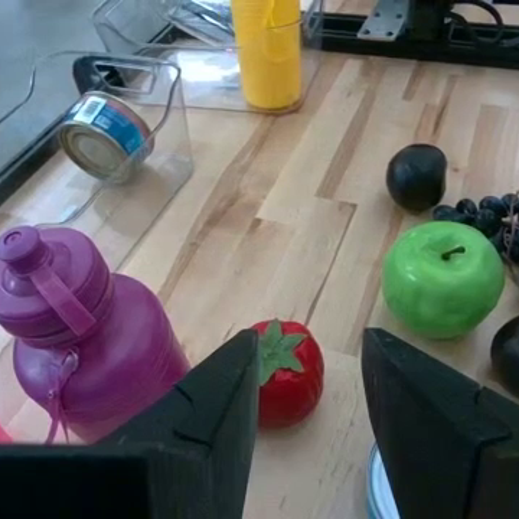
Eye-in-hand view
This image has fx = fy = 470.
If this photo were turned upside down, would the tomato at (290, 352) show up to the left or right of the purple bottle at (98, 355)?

left

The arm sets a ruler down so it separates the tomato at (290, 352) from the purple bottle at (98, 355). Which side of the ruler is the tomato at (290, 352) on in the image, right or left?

right

